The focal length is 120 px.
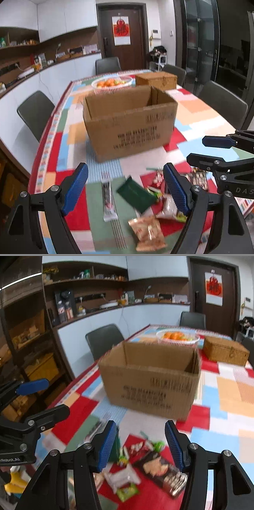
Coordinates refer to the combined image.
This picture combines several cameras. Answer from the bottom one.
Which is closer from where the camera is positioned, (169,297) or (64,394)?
(64,394)

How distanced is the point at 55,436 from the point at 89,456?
0.333 m

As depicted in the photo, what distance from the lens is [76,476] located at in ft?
0.166

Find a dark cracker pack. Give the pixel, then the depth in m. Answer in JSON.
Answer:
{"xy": [162, 471], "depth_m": 0.187}

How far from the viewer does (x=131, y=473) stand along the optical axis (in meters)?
0.194

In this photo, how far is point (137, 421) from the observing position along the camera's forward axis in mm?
315

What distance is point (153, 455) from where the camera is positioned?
220mm

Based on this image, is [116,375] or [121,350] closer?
[116,375]

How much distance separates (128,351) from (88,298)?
1.641 meters

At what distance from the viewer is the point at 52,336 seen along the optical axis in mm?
919

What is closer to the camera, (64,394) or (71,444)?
(71,444)

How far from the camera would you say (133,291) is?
6.286 ft

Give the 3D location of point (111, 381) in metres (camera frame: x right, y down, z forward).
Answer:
(-0.039, -0.004, 0.298)

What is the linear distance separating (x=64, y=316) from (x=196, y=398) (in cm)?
118.8

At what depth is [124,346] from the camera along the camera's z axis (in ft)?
1.273

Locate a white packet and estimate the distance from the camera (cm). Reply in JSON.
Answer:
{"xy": [123, 479], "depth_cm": 18.0}

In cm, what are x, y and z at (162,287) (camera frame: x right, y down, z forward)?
(58.1, -176.6, 163.0)

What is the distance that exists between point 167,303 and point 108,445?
213.6 cm

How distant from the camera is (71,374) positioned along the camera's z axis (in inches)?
44.97
